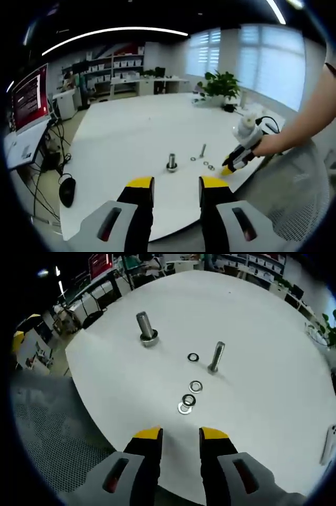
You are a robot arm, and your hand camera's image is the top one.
Need the closer of the washers at 204,163 and the thick stud at 172,161 to the camera.
Answer:
thick stud
What is the distance between the camera and point 125,75 (millimeters)? Just the number.
Answer:
4110
I need to know which is nearer the camera, point 257,89 or point 123,117.
Answer:
point 123,117
Is point 172,55 farther from the camera than point 189,169? (yes/no)
Answer:
Yes
What's the depth to point 243,82 (millimeters)? Just the number.
Answer:
2128
How far off is point 151,181 from whoever took this picture (millimeters)? Just the number.
Answer:
95
Next, the distance between the washers at 204,163 and the thick stud at 172,161. (in millimeters) Just the number.
Answer:
131
Measure how far point 125,75 and point 172,55 are from each other. (in millimeters) Just the number.
Answer:
2336
